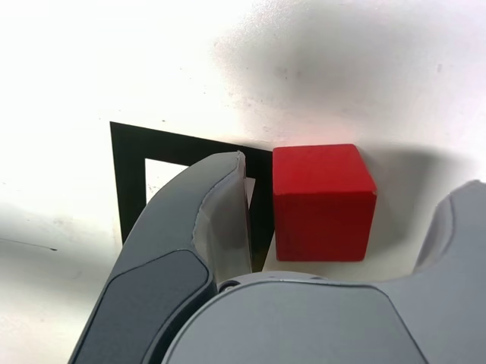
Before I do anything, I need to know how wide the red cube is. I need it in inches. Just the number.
1.5
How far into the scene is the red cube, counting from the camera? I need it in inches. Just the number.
4.3
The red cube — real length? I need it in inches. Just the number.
2.1
